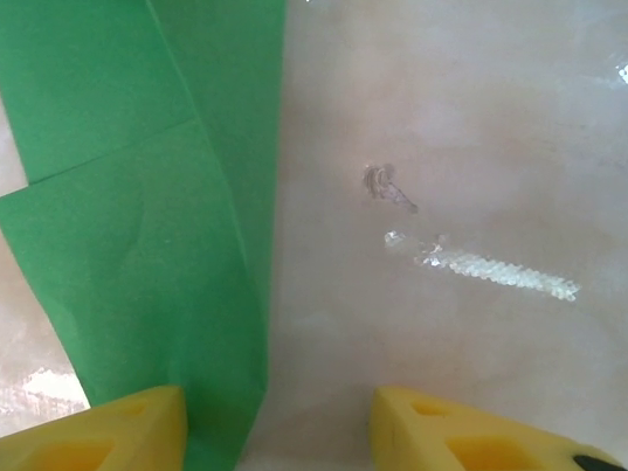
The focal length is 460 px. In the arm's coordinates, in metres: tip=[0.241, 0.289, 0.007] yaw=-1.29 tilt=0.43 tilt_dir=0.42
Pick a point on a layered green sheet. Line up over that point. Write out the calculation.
Layered green sheet: pixel (138, 59)
Spot straight below the gripper: (280, 406)
Gap right in the image: about -0.028 m
Gap up in the image: about 0.070 m
Image right, in the arm's axes = (cos(yaw), sin(yaw)) = (cos(-1.29), sin(-1.29)) = (0.277, -0.961)
Image up, in the arm's axes = (-sin(yaw), cos(yaw)) = (0.961, 0.277)
Move = gap right * image right + gap up * image up = -0.028 * (0.277, -0.961) + 0.070 * (0.961, 0.277) = (0.060, 0.046) m
New position = tip + move = (0.241, 0.289) + (0.060, 0.046) = (0.301, 0.335) m
Distance to move = sqrt(0.060^2 + 0.046^2) = 0.076 m
Lined up to begin with (within 0.02 m)? 0.076 >= 0.02, so no
